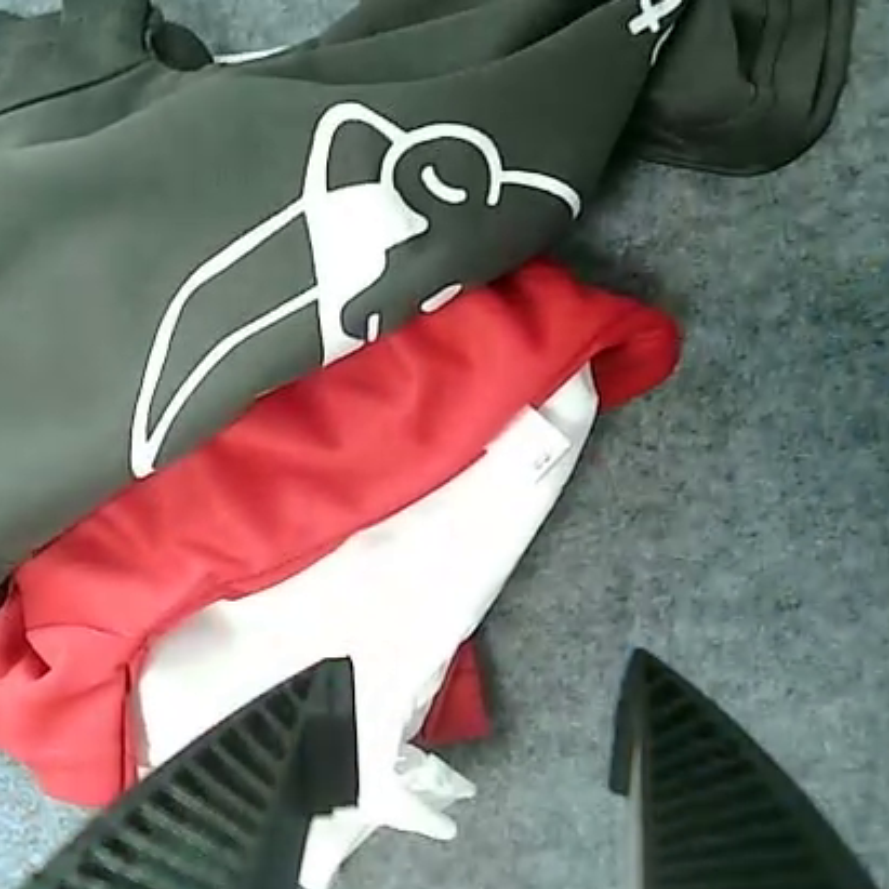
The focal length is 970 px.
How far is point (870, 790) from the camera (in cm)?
26.2
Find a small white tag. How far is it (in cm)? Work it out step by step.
Position in the image: (528, 444)
Edges: (507, 427), (550, 466)
Apparent span = √((550 - 507)² + (466 - 427)²) = 58 px
Real span ≈ 1.4 cm
Depth = focal length × real span / apparent span = 970 × 1.4 / 58 = 23.4 cm
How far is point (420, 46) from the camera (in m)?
0.230
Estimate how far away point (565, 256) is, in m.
0.280
